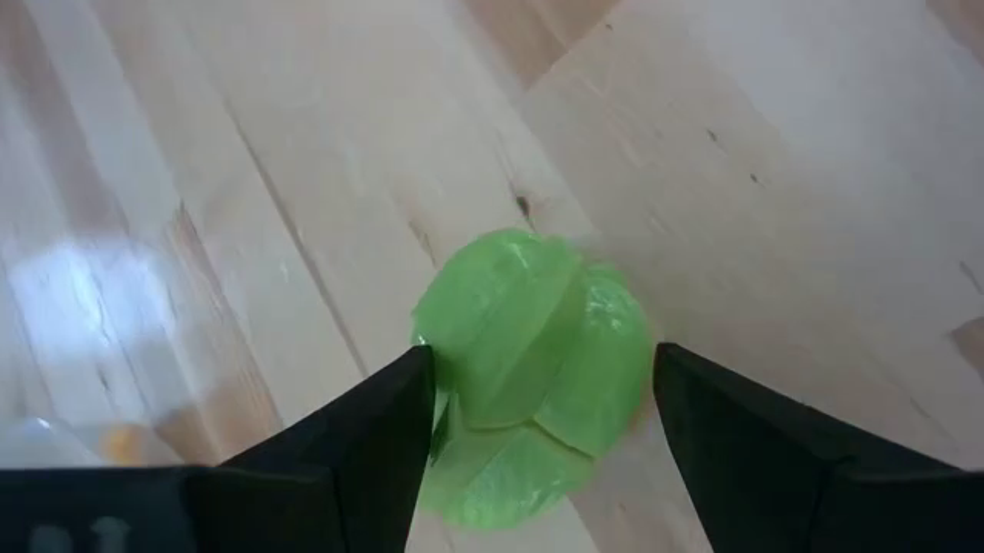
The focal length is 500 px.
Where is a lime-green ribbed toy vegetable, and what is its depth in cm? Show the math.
Location: (528, 314)
Edges: (529, 234), (540, 510)
Apparent size = √((540 − 529)² + (510 − 234)²) = 276 px
Physical size ≈ 6.2 cm
Distance = focal length × physical size / apparent size = 500 × 6.2 / 276 = 11.2 cm
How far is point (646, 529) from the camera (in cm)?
12.1
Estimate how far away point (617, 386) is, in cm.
11.1
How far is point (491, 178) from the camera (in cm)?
13.2
